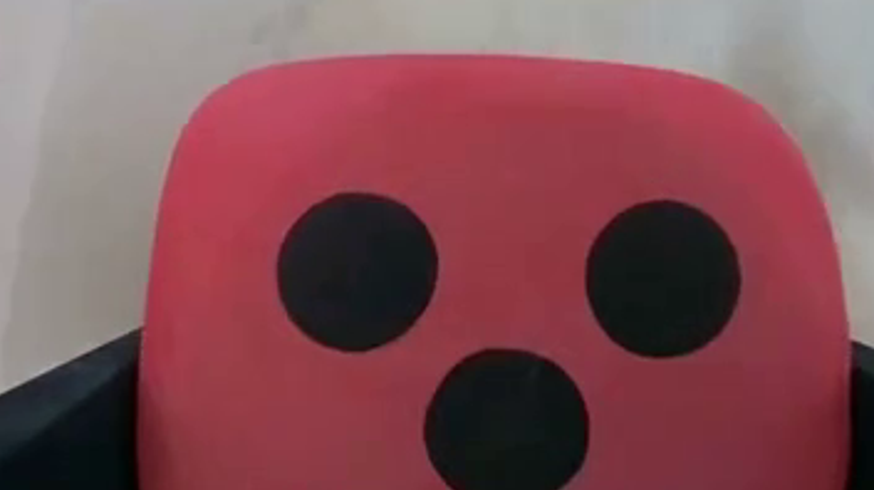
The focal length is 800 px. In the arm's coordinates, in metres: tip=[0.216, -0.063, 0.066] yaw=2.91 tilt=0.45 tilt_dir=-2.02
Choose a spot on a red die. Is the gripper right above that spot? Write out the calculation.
Red die: at (498, 414)
Spot straight below the gripper: (466, 360)
Offset right in the image ≈ -0.001 m
Offset up in the image ≈ -0.003 m
Image right, in the arm's axes = (cos(yaw), sin(yaw)) = (cos(2.91), sin(2.91)) = (-0.973, 0.230)
Image up, in the arm's axes = (-sin(yaw), cos(yaw)) = (-0.230, -0.973)
Move = offset right · image right + offset up · image up = -0.001 · (-0.973, 0.230) + (-0.003) · (-0.230, -0.973) = (0.002, 0.003) m
New position = tip + move = (0.216, -0.063) + (0.002, 0.003) = (0.218, -0.060) m
Distance to move = √(0.002² + 0.003²) = 0.004 m
Lined up (within 0.02 m)? 0.004 < 0.02, so yes
